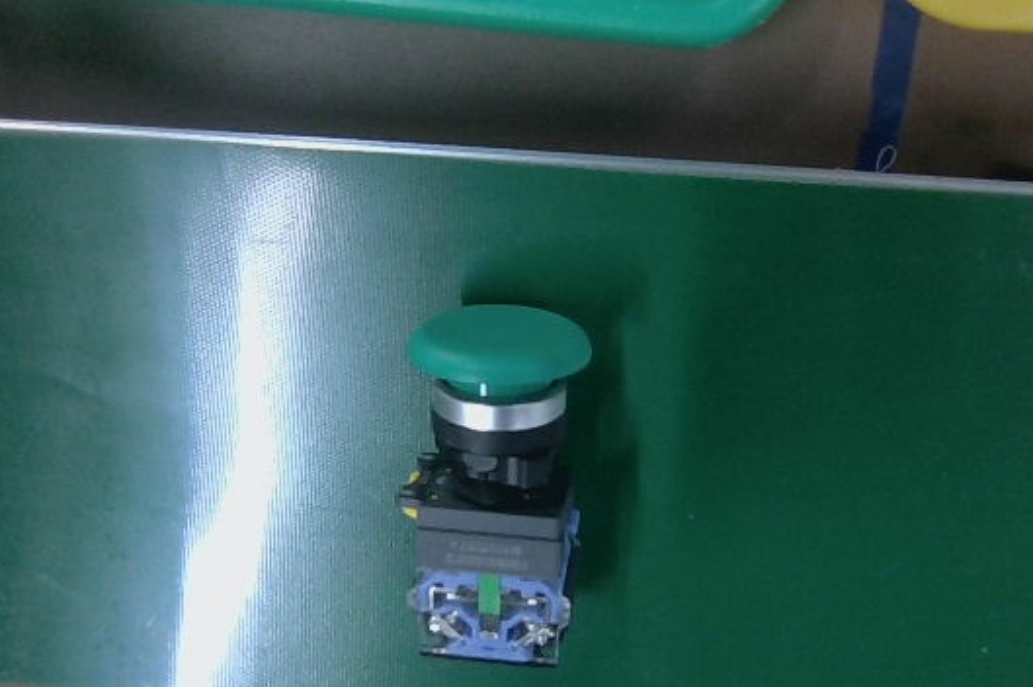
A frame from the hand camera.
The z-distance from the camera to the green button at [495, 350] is 18.6 cm.
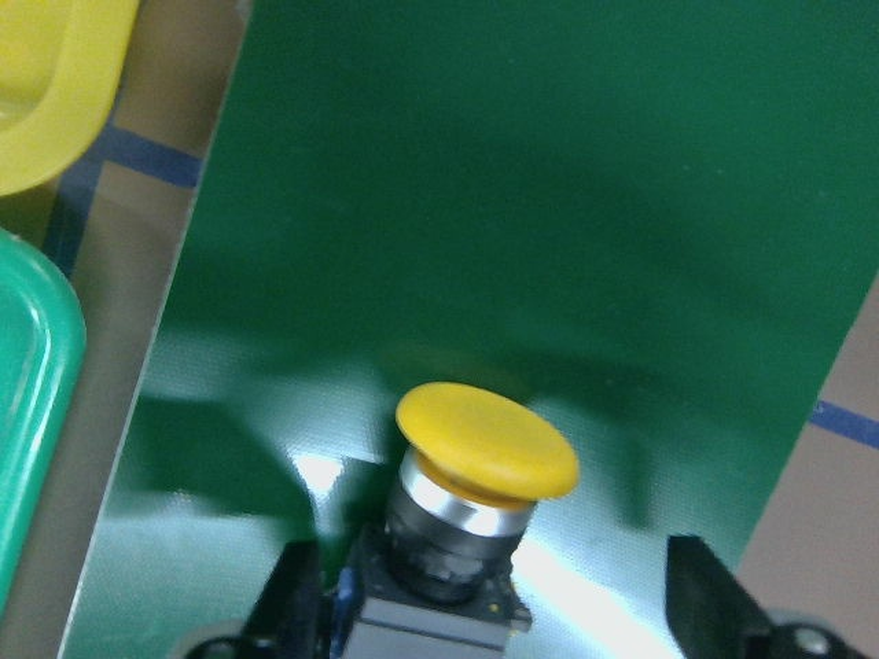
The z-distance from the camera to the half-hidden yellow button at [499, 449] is 11.9 cm.
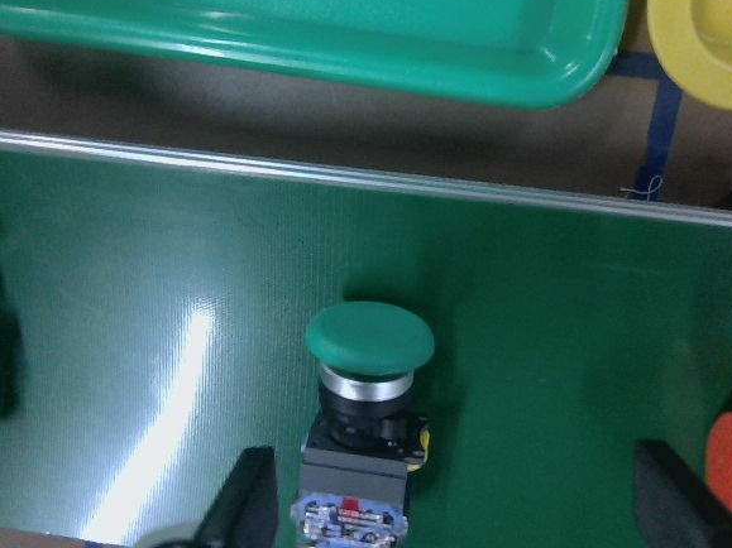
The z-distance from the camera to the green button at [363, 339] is 17.0 cm.
